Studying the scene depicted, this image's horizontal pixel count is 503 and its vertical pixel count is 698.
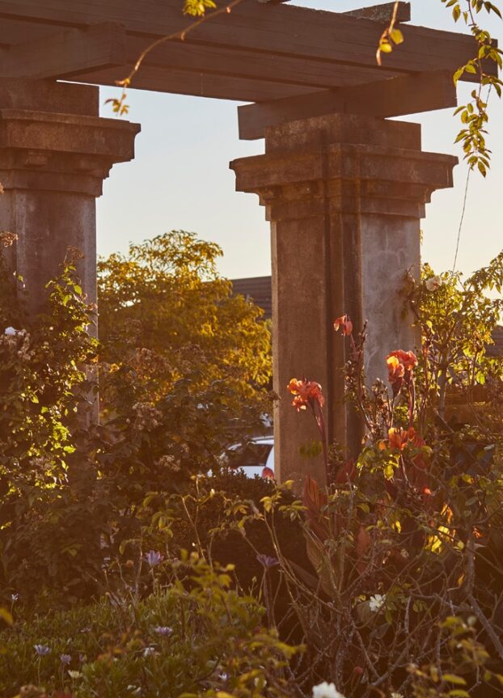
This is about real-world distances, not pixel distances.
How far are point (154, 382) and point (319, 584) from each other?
374 cm

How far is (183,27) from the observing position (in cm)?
843

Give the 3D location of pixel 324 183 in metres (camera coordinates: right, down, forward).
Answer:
(0.53, -1.21, 9.93)

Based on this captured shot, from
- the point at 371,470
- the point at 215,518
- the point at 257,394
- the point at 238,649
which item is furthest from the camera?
the point at 257,394

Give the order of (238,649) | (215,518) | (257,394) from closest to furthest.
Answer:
(238,649), (215,518), (257,394)

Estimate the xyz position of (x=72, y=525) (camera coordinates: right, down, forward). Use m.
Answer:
(-0.97, 0.96, 7.51)

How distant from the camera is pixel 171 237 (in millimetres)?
20938

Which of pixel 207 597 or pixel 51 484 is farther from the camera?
pixel 51 484

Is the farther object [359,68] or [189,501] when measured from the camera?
[359,68]

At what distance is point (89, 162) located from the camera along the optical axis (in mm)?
8632

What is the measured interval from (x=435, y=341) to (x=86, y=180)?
243 cm

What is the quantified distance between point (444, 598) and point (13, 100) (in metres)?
4.83

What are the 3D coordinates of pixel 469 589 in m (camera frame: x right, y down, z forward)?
(0.70, 0.77, 4.44)

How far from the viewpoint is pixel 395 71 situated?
9981 millimetres

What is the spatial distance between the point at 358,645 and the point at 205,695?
2.13 metres

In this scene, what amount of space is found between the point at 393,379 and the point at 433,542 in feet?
5.26

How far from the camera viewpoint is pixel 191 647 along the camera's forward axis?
4903 millimetres

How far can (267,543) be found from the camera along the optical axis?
689 centimetres

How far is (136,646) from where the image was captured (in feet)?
16.1

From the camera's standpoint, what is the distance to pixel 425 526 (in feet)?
17.3

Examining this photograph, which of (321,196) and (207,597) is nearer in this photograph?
(207,597)

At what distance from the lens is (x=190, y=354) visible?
12087 mm

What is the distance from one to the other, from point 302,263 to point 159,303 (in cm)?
1032
